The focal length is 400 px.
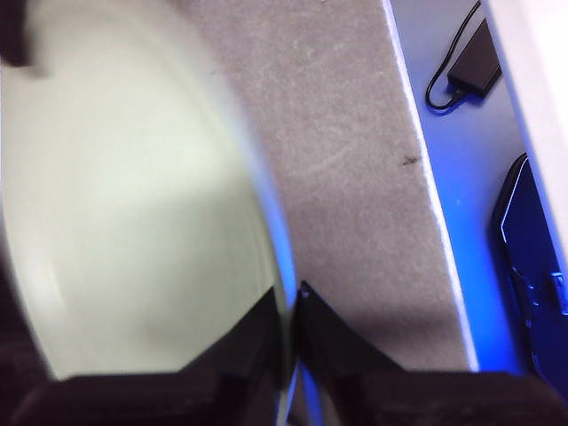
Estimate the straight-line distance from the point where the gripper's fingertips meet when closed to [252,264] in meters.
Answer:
0.023

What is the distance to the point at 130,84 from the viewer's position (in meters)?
0.160

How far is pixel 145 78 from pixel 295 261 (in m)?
0.143

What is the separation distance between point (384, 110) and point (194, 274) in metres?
0.153

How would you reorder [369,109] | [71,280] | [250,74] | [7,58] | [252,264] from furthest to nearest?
1. [250,74]
2. [369,109]
3. [71,280]
4. [7,58]
5. [252,264]

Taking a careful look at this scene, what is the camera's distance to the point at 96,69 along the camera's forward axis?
0.541 ft

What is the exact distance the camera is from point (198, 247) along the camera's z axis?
16.0 centimetres

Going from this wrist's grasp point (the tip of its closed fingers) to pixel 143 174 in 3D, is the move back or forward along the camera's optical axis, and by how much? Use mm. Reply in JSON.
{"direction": "forward", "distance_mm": 37}

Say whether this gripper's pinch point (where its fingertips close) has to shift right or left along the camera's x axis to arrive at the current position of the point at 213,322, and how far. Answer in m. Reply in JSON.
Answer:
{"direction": "left", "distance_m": 0.031}

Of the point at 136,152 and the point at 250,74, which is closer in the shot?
the point at 136,152

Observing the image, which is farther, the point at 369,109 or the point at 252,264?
the point at 369,109

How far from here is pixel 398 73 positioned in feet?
0.802

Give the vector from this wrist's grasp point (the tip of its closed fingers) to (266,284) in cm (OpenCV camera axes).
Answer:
(-0.9, -0.1, 1.6)

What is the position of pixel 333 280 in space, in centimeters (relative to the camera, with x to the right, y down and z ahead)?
(2.6, 4.0, 24.5)

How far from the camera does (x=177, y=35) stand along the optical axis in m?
0.321

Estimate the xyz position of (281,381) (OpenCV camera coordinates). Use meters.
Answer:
(-0.003, 0.047, 0.113)

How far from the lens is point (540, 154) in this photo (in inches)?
7.88

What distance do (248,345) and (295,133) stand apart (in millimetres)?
196

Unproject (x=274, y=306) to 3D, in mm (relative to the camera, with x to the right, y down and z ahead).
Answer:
(-4, 25, 110)

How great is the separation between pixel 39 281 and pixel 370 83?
216mm

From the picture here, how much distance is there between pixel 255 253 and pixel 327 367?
72 millimetres

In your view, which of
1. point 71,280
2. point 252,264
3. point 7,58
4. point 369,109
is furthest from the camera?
point 369,109

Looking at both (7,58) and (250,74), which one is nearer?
(7,58)

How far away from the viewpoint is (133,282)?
185 millimetres

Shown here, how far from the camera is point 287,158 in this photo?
267 mm

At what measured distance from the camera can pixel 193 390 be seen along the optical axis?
2.15 inches

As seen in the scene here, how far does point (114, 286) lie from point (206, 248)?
0.209ft
